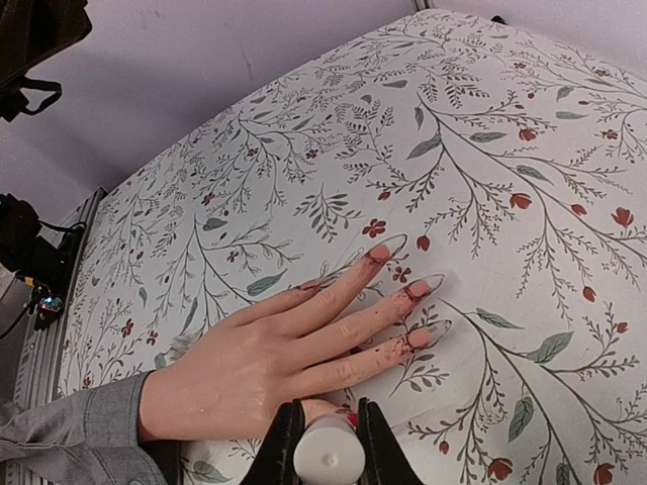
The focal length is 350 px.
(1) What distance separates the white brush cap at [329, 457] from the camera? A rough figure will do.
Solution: The depth is 0.06 metres.
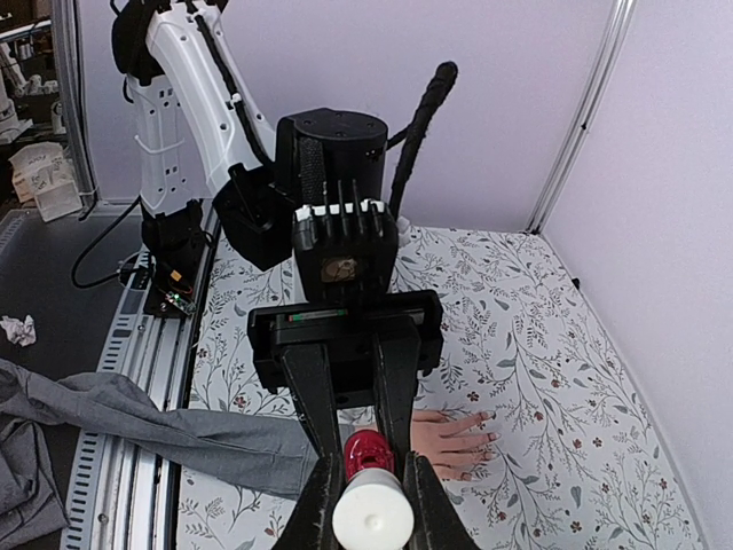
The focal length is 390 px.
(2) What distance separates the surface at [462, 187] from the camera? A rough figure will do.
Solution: The depth is 0.82 metres.
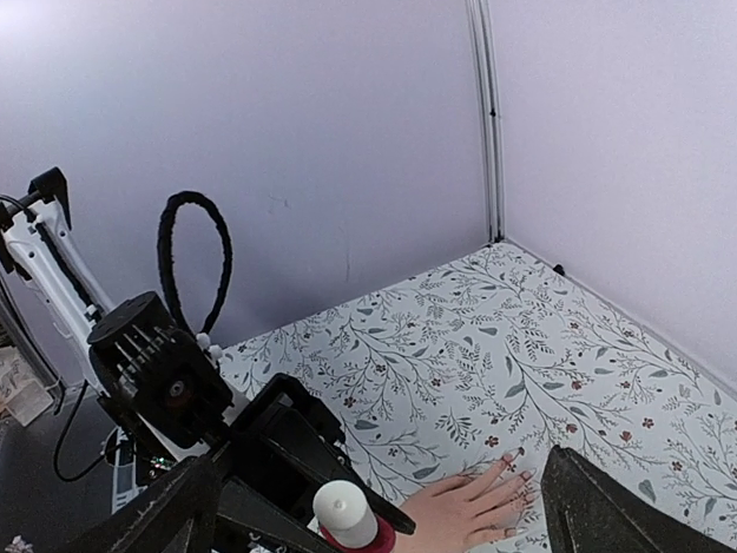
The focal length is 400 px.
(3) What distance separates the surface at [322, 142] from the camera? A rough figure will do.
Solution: The depth is 0.67 metres.
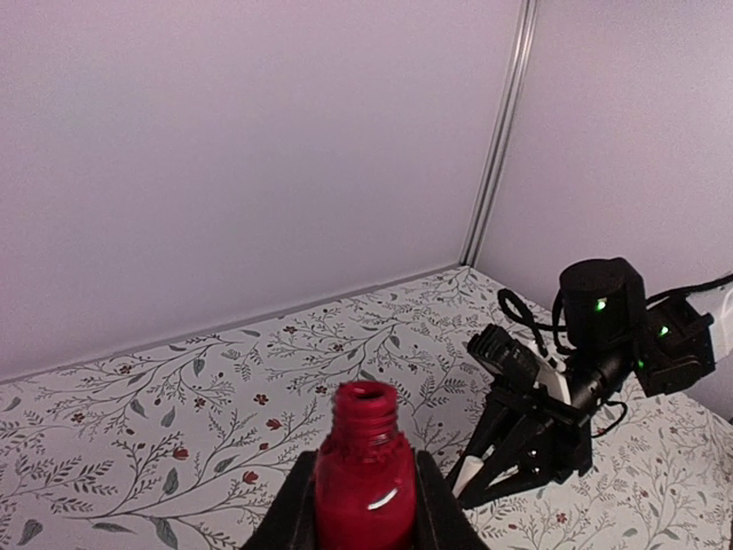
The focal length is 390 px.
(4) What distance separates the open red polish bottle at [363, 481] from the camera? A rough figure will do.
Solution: The depth is 0.06 metres.
